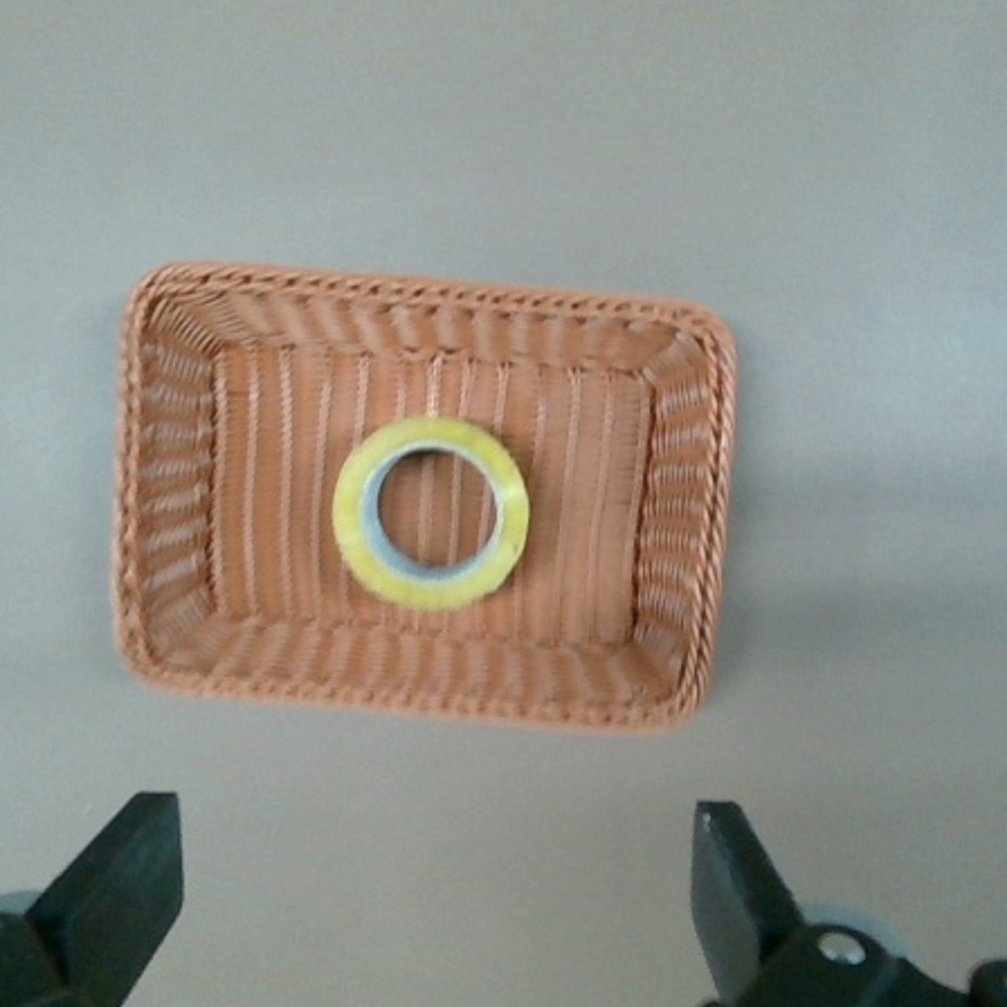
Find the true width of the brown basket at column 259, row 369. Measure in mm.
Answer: Roughly 245 mm.
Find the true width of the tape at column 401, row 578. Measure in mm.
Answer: Roughly 115 mm.
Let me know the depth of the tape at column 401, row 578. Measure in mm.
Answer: 518 mm or so.
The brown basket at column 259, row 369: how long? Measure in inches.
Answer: 13.6 in.
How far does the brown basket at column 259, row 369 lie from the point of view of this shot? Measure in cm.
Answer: Maybe 54.4 cm.
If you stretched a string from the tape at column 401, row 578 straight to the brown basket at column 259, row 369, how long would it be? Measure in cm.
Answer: Straight line: 16.0 cm.
